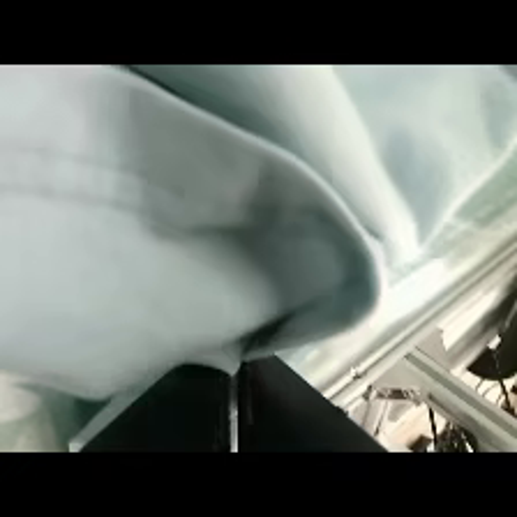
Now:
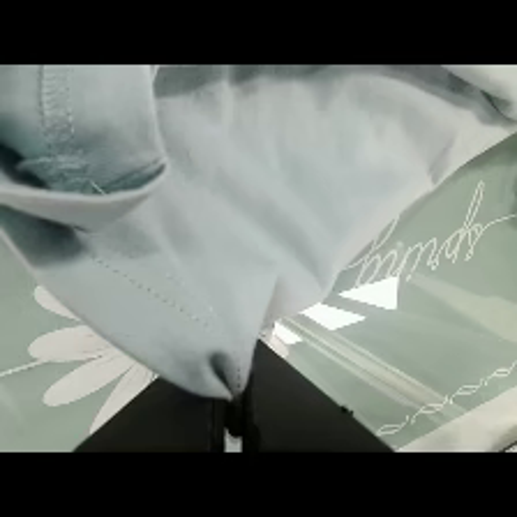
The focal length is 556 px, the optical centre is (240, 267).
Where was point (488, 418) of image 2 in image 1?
[362, 323]
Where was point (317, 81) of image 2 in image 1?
out of view
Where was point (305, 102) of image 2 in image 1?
out of view
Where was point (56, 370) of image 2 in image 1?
out of view
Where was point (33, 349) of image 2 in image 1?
out of view
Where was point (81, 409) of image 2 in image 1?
out of view
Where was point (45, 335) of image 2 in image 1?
out of view
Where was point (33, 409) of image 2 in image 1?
out of view
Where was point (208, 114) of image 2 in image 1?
out of view
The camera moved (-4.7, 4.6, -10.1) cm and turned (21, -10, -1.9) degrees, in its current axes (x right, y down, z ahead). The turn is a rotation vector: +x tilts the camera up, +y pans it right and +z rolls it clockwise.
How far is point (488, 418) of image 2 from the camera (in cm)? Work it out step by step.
In image 1: (362, 323)
Lens distortion: small
Without the rotation = (362, 323) rotated by (-21, 10, 1.9) degrees = (486, 566)
Shift in y = 566 - 418 = 148 px
Pixels from centre = 566 - 267 = 299 px
Depth = (focal length · move down - pixels from centre · move ahead) / shift = (556 · 4.6 - 299 · (-10.1)) / 148 = (2557.6 - (-3019.9)) / 148 = 5577.5 / 148 = 37.7 cm
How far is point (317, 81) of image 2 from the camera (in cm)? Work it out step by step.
In image 1: out of view, so can't triangulate
Estimated depth ≈ 22.3 cm
